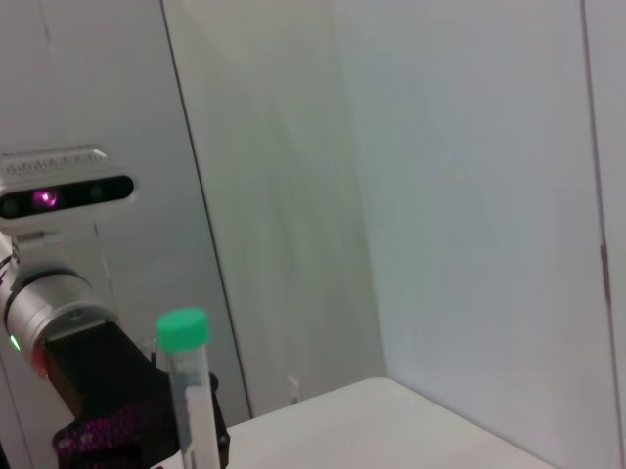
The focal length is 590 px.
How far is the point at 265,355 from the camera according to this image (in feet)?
5.496

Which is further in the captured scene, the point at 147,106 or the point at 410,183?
the point at 147,106

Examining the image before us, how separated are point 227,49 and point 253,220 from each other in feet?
1.396

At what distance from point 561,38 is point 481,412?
15.51 inches

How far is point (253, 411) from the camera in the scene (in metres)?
1.875

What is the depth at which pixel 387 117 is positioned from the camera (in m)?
0.696

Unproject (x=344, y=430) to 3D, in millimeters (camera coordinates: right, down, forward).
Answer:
(29, 228, 698)

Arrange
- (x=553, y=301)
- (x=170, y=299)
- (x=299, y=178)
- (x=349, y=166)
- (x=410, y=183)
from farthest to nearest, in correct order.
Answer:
1. (x=170, y=299)
2. (x=299, y=178)
3. (x=349, y=166)
4. (x=410, y=183)
5. (x=553, y=301)

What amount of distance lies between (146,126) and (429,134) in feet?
4.171

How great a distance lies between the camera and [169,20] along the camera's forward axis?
168.7 cm

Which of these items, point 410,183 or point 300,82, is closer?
point 410,183

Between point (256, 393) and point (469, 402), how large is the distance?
1.222 m

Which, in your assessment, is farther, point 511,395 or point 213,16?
point 213,16

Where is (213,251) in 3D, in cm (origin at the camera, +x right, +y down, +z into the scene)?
(-32.9, 4.7, 183.8)

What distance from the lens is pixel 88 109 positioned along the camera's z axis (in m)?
1.653

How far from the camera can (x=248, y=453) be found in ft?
2.238

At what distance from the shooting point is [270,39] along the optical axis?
49.49 inches

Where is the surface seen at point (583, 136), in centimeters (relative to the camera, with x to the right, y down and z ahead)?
(20.6, -7.8, 46.7)

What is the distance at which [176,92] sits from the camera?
175.5 cm

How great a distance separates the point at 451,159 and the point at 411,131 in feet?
0.231

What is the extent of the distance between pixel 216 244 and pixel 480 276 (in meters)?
1.284

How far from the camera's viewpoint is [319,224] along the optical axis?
4.115 ft

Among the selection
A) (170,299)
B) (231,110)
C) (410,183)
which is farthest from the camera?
(170,299)
